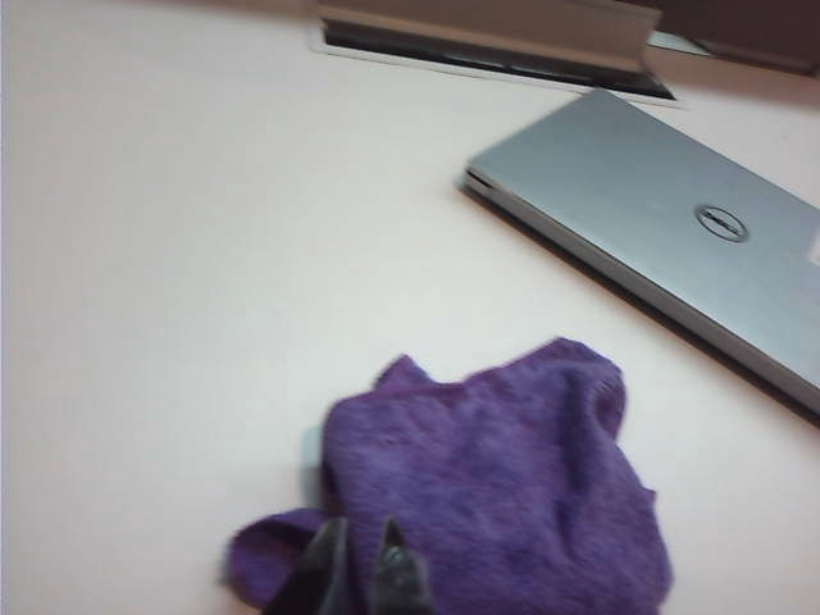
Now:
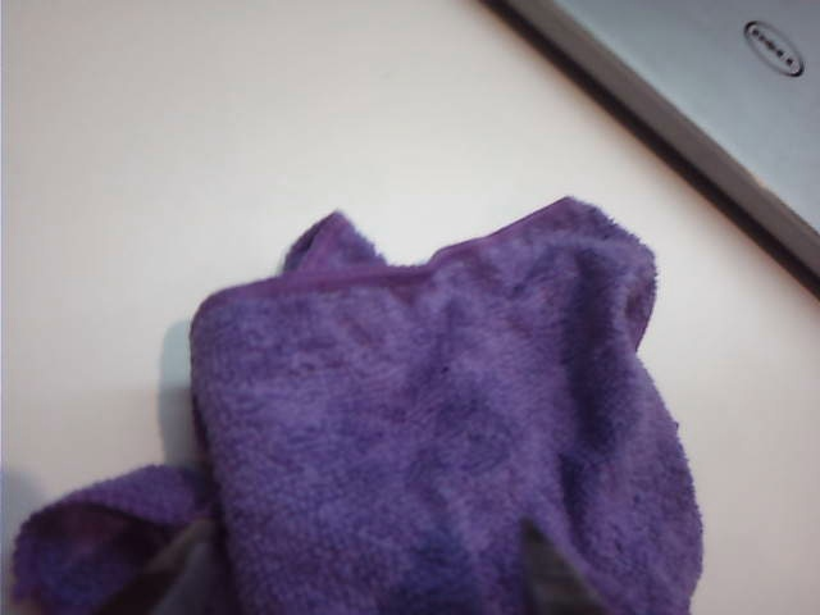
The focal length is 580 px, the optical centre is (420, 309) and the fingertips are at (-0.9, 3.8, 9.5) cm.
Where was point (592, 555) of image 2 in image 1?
[576, 557]
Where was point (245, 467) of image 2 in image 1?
[358, 490]
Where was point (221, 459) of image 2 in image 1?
[343, 487]
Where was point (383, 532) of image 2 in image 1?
[437, 525]
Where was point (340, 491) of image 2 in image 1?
[411, 504]
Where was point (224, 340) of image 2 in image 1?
[342, 424]
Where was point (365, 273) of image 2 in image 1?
[422, 387]
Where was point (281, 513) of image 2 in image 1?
[378, 512]
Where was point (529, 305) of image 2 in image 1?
[533, 407]
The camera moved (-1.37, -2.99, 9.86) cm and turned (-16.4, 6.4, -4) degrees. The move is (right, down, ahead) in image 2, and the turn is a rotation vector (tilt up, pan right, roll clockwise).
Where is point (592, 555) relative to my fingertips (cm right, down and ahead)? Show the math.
In image 1: (576, 557)
Lens distortion: small
With the camera's turn undone = (576, 557) rotated by (16.4, -6.4, 4) degrees = (489, 381)
Parallax in y = 381 - 555 = -174 px
Pixels from centre = 381 - 309 = 72 px
Depth = (focal length × move down - pixels from centre × move ahead) / parallax = (580 × (-2.99) - 72 × 9.86) / (-174) = (-1734.2 - 709.92) / (-174) = -2444.12 / (-174) = 14.0 cm
Right of the camera = (x - centre x) × depth / focal length = (592 - 420) × 14.0 / 580 = 4.2 cm
Down from the camera = (y - centre y) × depth / focal length = (555 - 309) × 14.0 / 580 = 5.9 cm
From the fingertips = (right, down, depth) - fingertips = (4.2, 5.9, 14.0) - (-0.9, 3.8, 9.5) = (5.1, 2.1, 4.5) cm
Between the fingers? no
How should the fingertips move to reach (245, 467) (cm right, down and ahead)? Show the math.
In image 1: (358, 490)
Lens distortion: small
With the camera's turn undone = (358, 490) rotated by (16.4, -6.4, 4) degrees = (289, 313)
Parallax in y = 313 - 467 = -154 px
Pixels from centre = 313 - 309 = 4 px
Depth = (focal length × move down - pixels from centre × move ahead) / parallax = (580 × (-2.99) - 4 × 9.86) / (-154) = (-1734.2 - 39.44) / (-154) = -1773.64 / (-154) = 11.5 cm
Right of the camera = (x - centre x) × depth / focal length = (245 - 420) × 11.5 / 580 = -3.5 cm
Down from the camera = (y - centre y) × depth / focal length = (467 - 309) × 11.5 / 580 = 3.1 cm
From the fingertips = (right, down, depth) - fingertips = (-3.5, 3.1, 11.5) - (-0.9, 3.8, 9.5) = (-2.6, -0.7, 2.0) cm
Between the fingers? no
